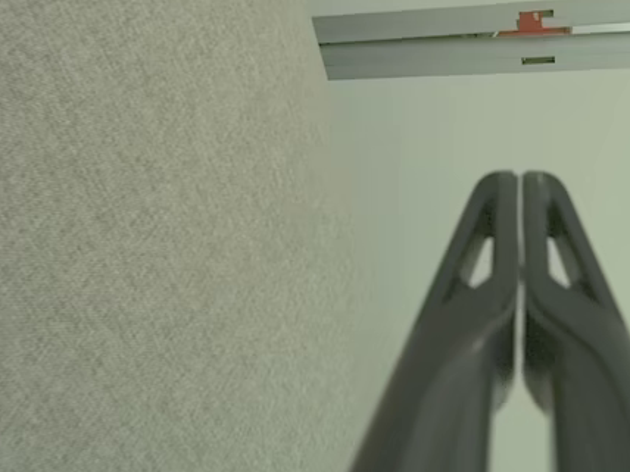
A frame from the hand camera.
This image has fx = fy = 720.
The camera sees the surface at <243, 360> at a depth of 32 cm.
Of the surface at <281, 24> and the surface at <330, 262>, the more distant from the viewpoint is the surface at <330, 262>.
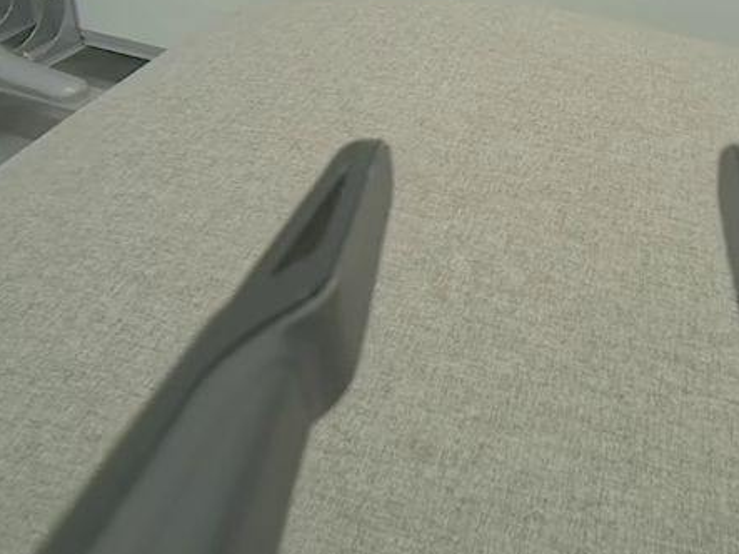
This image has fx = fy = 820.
The camera sees the surface at <424, 352> at a depth of 27 cm.
Of the surface at <217, 187> and the surface at <39, 52>, the more distant from the viewpoint is the surface at <39, 52>.
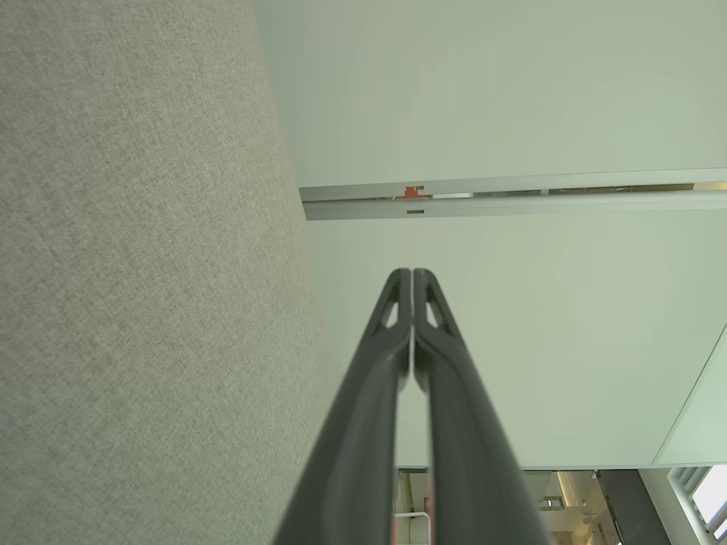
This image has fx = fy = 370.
The camera sees the surface at <444, 120> at a depth of 64 cm.
Of the surface at <11, 60> and the surface at <588, 342>, the more distant from the viewpoint is the surface at <588, 342>.
